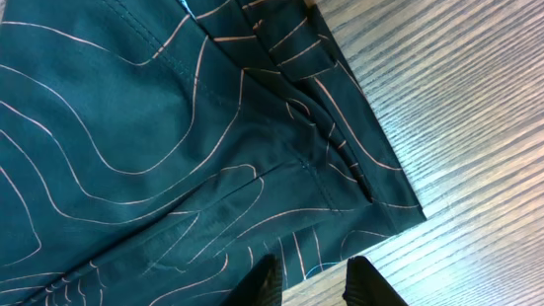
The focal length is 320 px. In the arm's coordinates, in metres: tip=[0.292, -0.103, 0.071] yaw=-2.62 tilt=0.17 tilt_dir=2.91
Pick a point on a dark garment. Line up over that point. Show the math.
Dark garment: pixel (198, 156)
Spot straight below the gripper: (295, 152)
Error right in the picture ~ -0.046 m
Error up in the picture ~ 0.000 m
Picture right, in the arm's axes = (cos(yaw), sin(yaw)) = (cos(-2.62), sin(-2.62)) = (-0.867, -0.498)
Picture up, in the arm's axes = (-sin(yaw), cos(yaw)) = (0.498, -0.867)
Move = error right * picture right + error up * picture up = -0.046 * (-0.867, -0.498) + 0.000 * (0.498, -0.867) = (0.040, 0.023) m
New position = tip + move = (0.292, -0.103) + (0.040, 0.023) = (0.332, -0.080) m
Distance to move = sqrt(0.040**2 + 0.023**2) = 0.046 m
Lined up before moving (within 0.02 m)? 0.046 >= 0.02, so no
